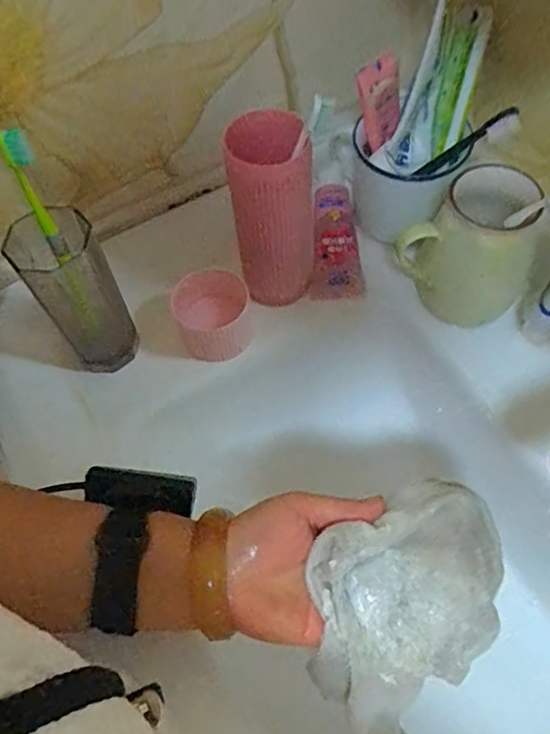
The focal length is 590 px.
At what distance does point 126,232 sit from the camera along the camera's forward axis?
0.556m

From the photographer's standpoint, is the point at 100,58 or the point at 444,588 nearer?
the point at 444,588

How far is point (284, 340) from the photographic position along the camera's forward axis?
0.511 m

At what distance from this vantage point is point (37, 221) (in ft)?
1.351

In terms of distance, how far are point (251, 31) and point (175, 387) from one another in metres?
0.297

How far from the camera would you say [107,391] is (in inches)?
19.26

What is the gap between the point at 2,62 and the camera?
1.284 feet

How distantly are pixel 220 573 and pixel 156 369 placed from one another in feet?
0.694

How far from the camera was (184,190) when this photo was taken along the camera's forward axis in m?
0.559

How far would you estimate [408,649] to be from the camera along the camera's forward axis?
0.343m

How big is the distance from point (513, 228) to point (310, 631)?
29.9 cm

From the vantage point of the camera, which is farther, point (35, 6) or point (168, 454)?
point (168, 454)

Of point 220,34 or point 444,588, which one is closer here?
point 444,588

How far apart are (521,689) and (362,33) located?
0.560m

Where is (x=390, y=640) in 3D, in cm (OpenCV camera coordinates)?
(6.8, 16.0, 34.3)

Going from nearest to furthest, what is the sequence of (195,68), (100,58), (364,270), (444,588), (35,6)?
(444,588), (35,6), (100,58), (195,68), (364,270)

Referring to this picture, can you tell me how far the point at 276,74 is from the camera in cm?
52.0

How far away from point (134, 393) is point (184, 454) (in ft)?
0.234

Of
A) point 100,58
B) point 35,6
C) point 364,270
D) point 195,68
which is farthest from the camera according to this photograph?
point 364,270

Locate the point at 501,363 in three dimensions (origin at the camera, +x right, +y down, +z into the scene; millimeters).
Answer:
(195, -3, 506)

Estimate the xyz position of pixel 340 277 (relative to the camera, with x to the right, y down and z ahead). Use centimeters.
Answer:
(5.9, -8.1, 53.0)

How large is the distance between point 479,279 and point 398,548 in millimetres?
213

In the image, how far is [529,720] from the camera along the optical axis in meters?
0.435
